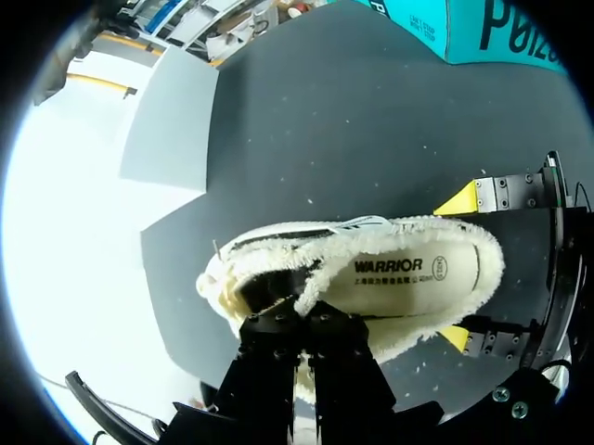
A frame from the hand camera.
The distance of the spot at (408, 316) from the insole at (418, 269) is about 3.4 centimeters.
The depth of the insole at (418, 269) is 11.8 centimeters.
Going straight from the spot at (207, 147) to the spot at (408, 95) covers 28.9 centimeters.
